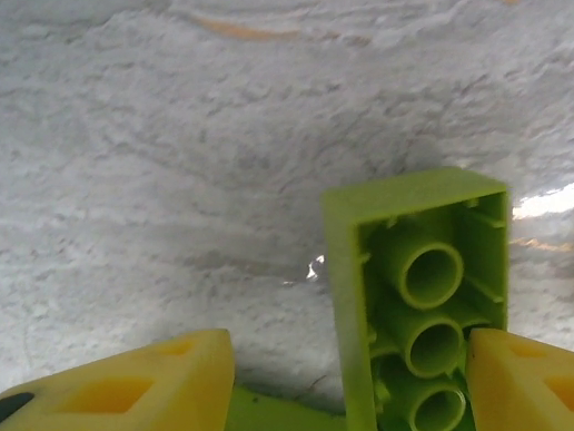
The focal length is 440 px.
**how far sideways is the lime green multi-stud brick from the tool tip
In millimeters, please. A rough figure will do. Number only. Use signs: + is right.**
13

